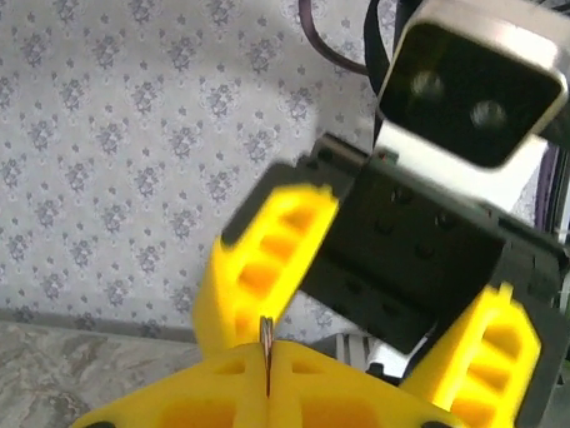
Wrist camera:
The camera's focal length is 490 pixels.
Operator: closer to camera: pixel [456, 113] or pixel [130, 183]?
Robot: Pixel [456, 113]
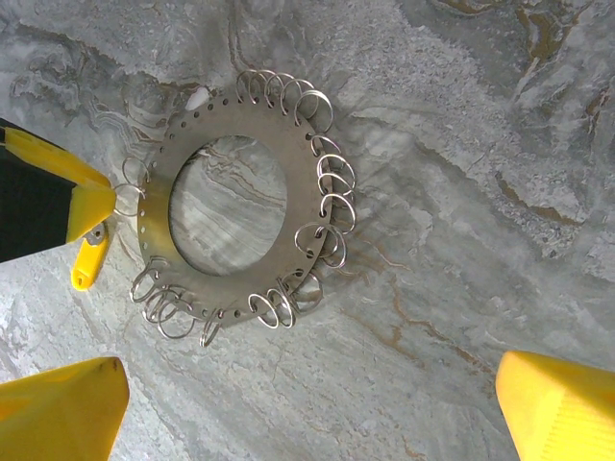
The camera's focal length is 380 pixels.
Operator: closer to camera: pixel [504, 311] or pixel [368, 104]?
Robot: Pixel [504, 311]
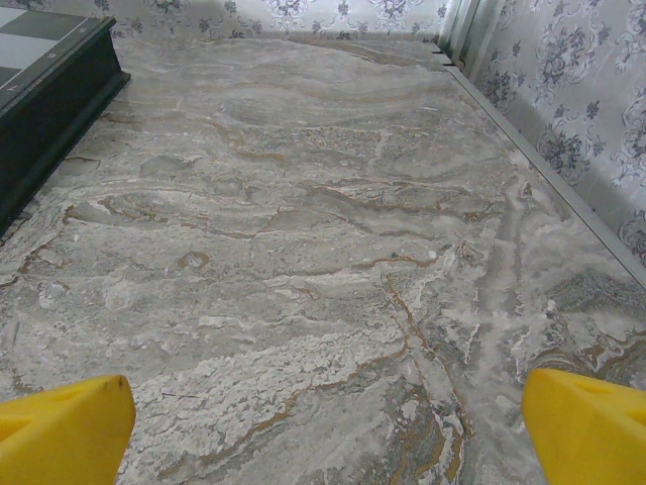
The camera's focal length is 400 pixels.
Operator: closer to camera: pixel [574, 173] or pixel [66, 252]?
Robot: Pixel [66, 252]
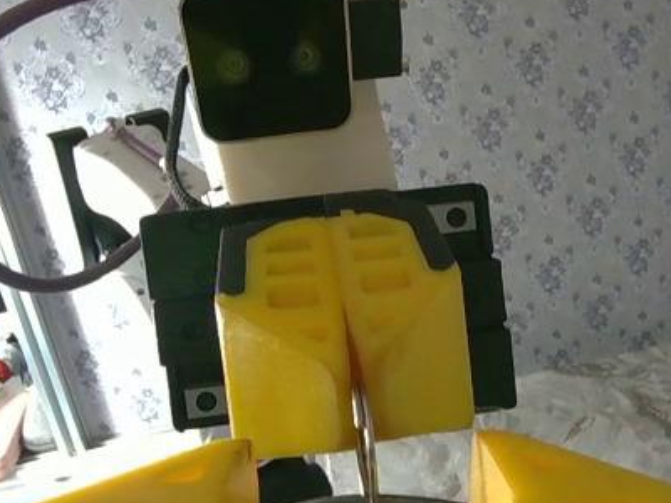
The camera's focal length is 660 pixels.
Operator: closer to camera: pixel [31, 341] or pixel [445, 282]?
Robot: Pixel [445, 282]
